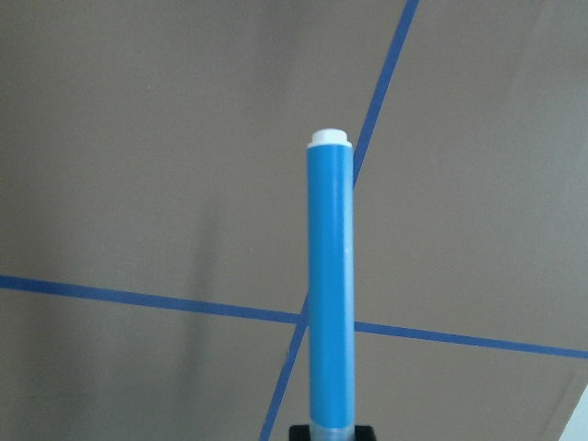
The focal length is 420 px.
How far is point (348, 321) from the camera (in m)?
0.130
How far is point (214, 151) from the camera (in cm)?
30.8
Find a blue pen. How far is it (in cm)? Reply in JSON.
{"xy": [329, 153], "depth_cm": 12.7}
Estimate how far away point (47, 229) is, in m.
0.293
